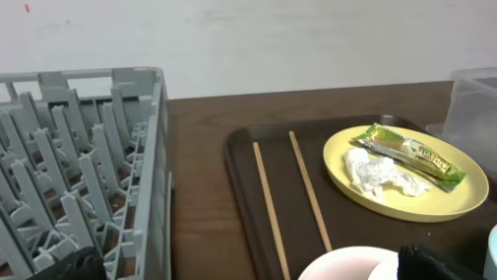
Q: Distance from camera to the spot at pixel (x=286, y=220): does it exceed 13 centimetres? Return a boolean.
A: True
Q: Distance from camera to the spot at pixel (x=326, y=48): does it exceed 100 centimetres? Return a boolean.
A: False
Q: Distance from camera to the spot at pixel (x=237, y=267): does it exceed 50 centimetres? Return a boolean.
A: False
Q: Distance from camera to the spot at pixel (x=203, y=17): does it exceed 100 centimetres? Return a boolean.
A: False
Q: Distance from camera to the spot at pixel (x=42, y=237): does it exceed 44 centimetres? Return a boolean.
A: False
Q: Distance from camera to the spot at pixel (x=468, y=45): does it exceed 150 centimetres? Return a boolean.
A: False
